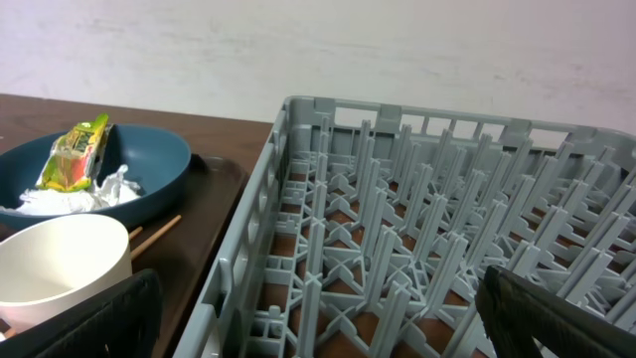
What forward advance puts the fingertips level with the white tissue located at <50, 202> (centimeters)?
roughly 19.3 centimeters
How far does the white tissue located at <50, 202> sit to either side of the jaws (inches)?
left 10.0 inches
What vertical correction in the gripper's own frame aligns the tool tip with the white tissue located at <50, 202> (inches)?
down 3.0 inches
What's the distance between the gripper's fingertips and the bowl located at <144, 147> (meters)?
roughly 0.409 meters
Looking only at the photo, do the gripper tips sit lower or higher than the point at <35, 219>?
lower
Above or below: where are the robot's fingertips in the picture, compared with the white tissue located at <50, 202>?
below
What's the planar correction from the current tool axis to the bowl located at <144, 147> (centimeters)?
left 22.9 centimeters, down 7.0 centimeters
